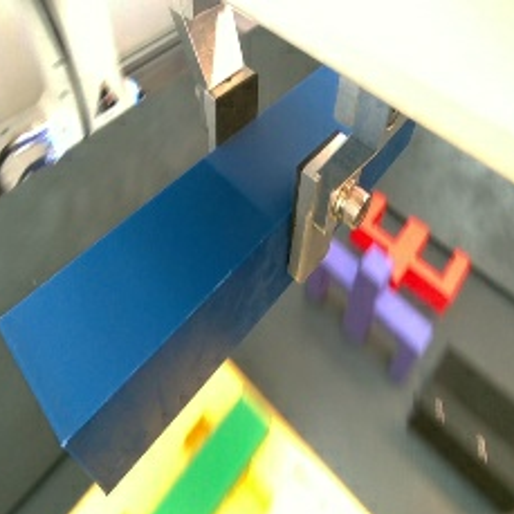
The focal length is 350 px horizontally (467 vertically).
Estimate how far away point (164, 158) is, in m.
0.45
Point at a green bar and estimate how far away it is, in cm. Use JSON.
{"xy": [218, 465], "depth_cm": 31.4}
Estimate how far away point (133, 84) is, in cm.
71.7
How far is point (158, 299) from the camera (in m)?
0.12
